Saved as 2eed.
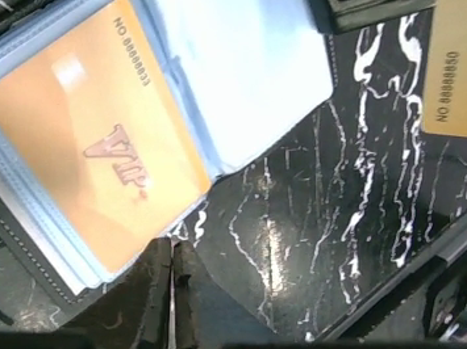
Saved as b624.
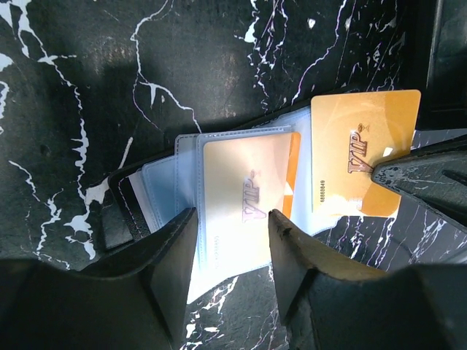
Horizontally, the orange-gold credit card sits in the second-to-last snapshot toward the left.
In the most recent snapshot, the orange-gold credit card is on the right.
